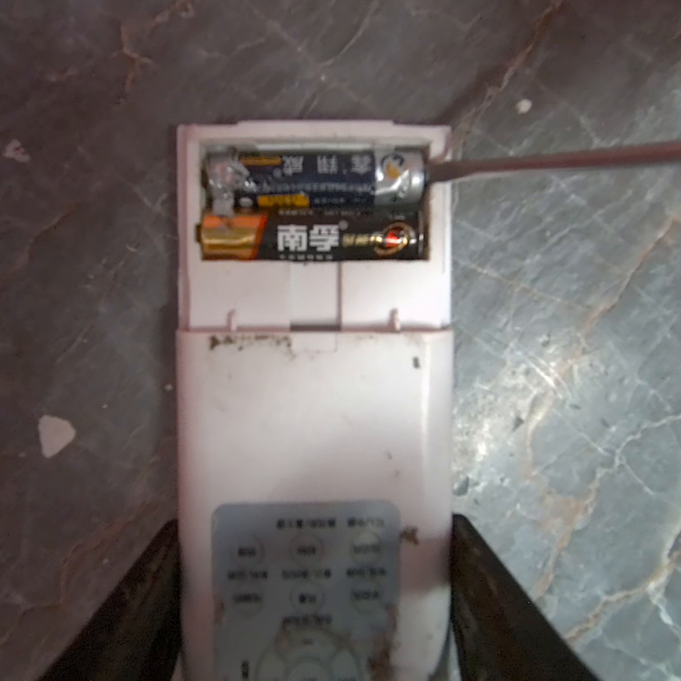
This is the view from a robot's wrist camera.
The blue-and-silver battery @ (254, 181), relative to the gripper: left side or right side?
left

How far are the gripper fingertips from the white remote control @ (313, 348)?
4.4 cm

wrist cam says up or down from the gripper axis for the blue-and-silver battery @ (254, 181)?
up

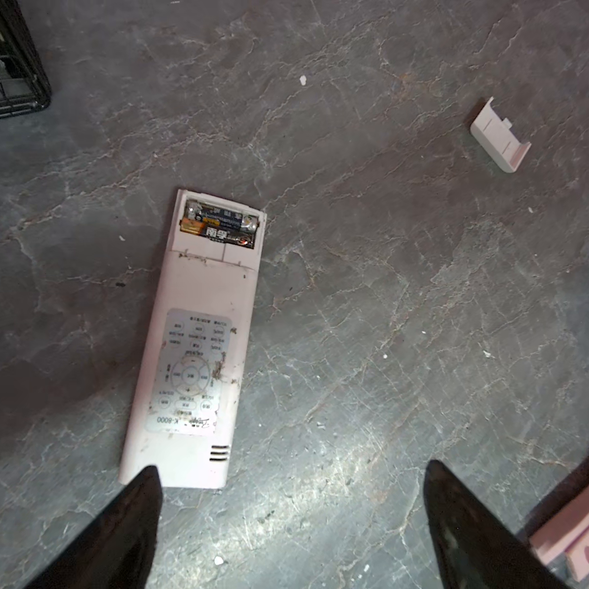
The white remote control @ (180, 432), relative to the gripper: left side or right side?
left

